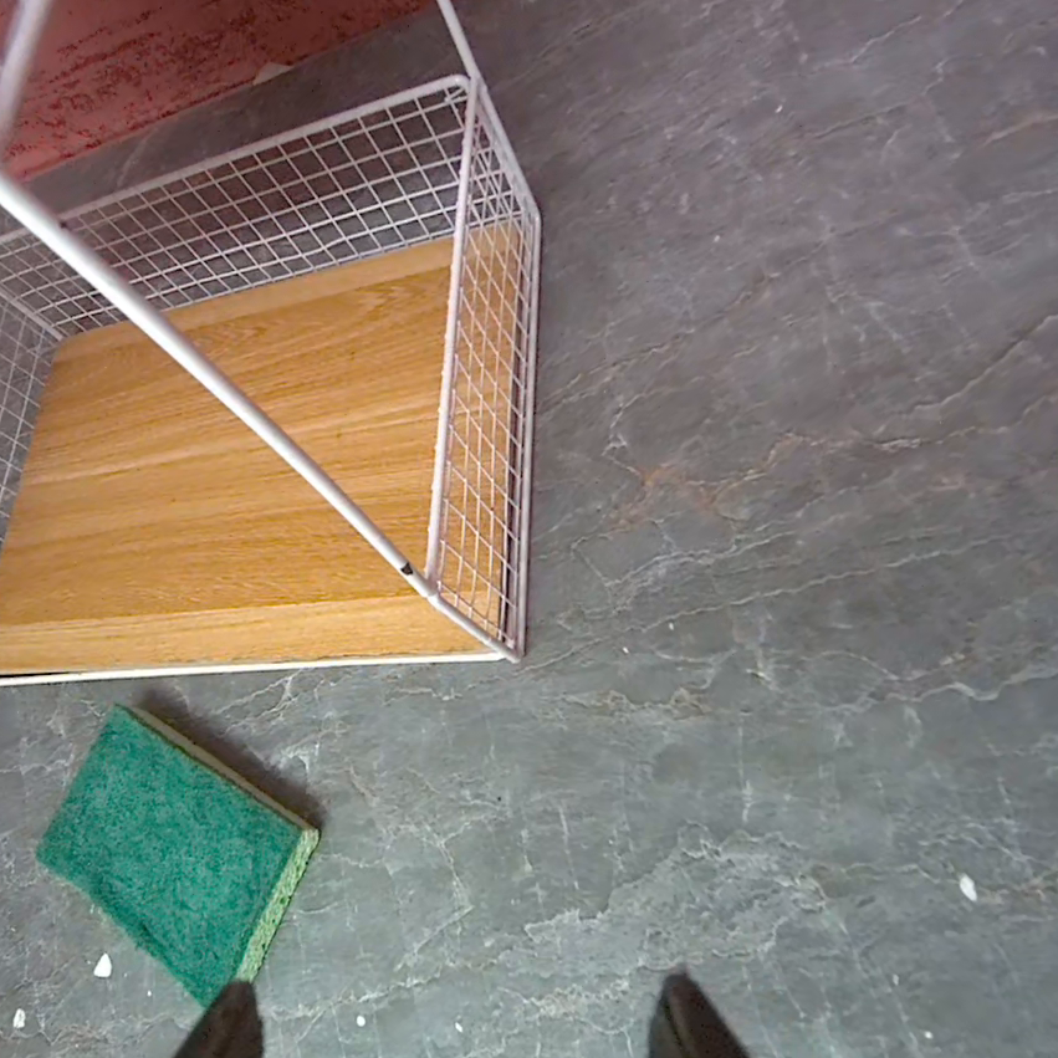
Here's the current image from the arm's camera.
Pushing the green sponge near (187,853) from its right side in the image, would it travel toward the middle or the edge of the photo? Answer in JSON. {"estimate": "the edge"}
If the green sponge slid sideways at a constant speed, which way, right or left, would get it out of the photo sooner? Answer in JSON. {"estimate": "left"}
